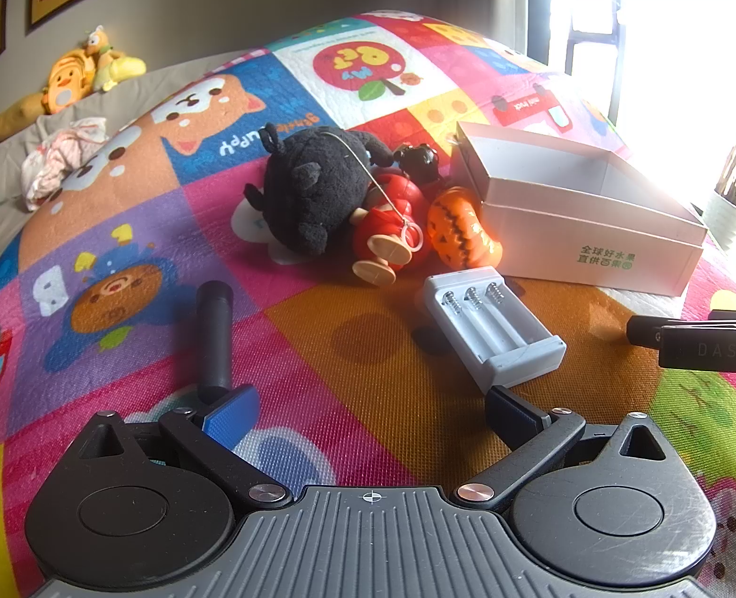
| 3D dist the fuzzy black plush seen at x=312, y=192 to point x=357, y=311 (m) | 0.08 |
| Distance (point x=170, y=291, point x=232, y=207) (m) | 0.12 |
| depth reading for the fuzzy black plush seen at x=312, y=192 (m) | 0.21 |
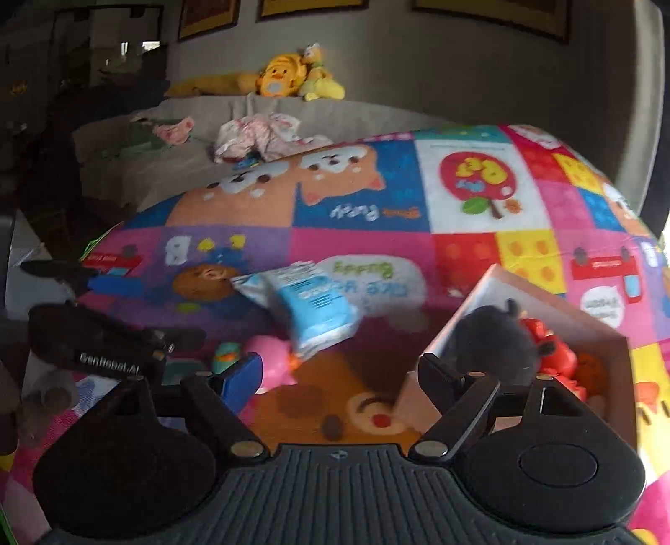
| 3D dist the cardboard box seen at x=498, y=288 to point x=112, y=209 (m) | 1.59 |
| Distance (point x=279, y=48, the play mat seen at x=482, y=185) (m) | 1.55 |
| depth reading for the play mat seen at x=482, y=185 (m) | 0.45 |
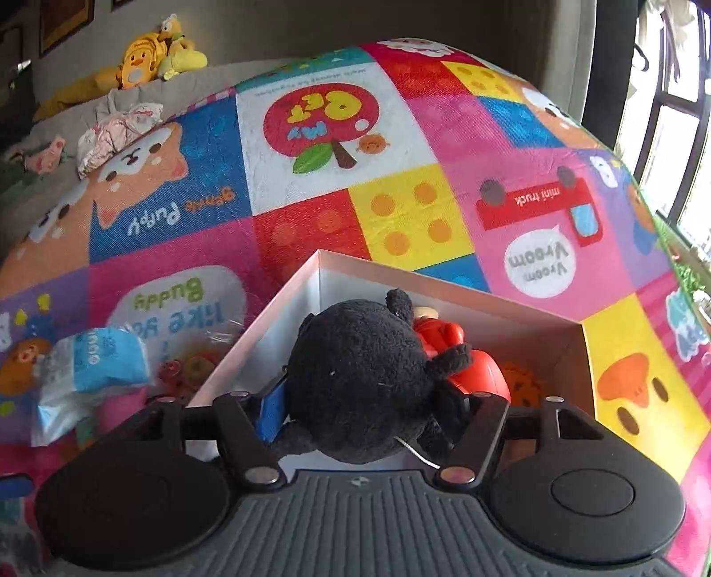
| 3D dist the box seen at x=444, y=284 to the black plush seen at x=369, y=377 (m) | 0.12 |
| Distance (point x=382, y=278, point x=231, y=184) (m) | 0.20 |
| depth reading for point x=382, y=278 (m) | 0.23 |
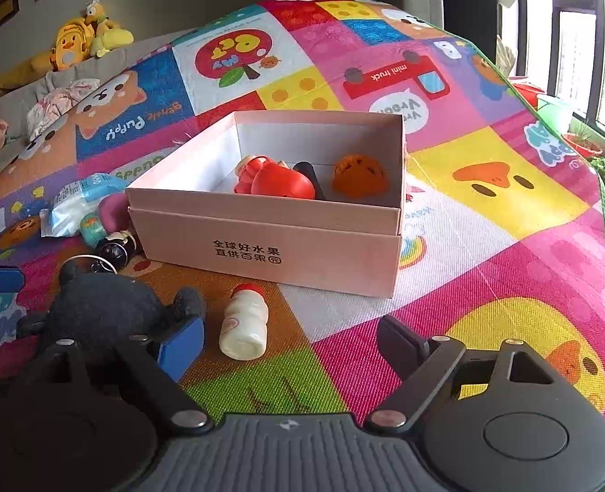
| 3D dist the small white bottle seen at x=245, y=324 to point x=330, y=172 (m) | 0.24 |
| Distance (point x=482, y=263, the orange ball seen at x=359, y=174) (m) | 0.15 |
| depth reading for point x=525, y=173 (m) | 0.37 |
